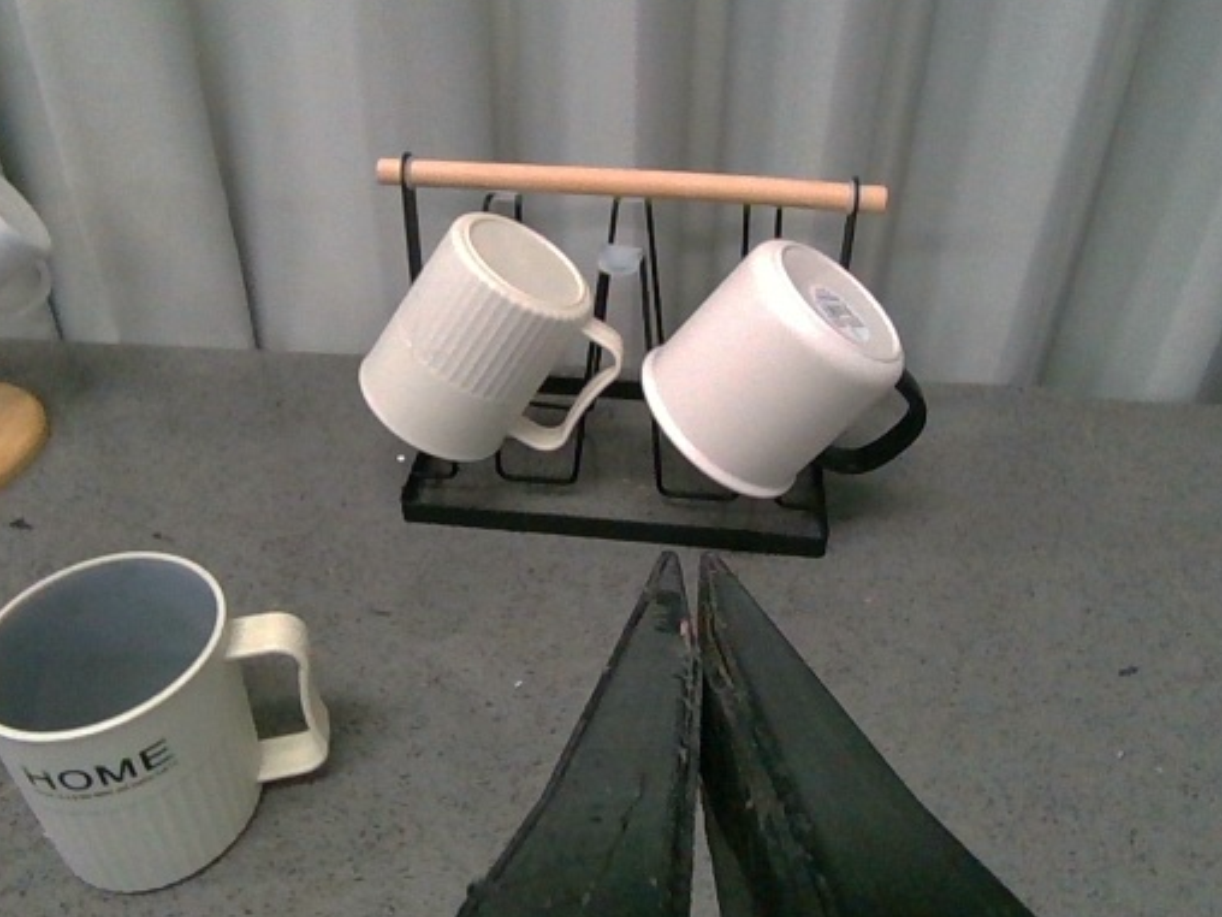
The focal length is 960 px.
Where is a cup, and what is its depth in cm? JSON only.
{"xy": [126, 723], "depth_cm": 29.4}
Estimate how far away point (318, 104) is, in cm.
57.7
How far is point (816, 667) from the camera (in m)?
0.435
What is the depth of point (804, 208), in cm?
46.8
